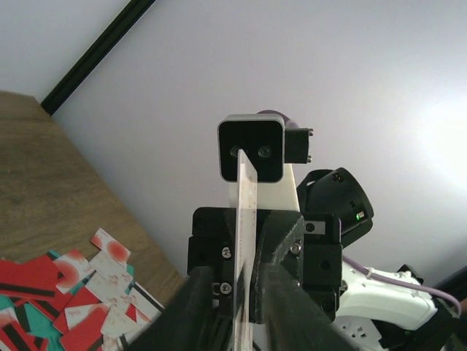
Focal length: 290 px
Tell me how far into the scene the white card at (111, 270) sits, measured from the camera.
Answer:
21.8 inches
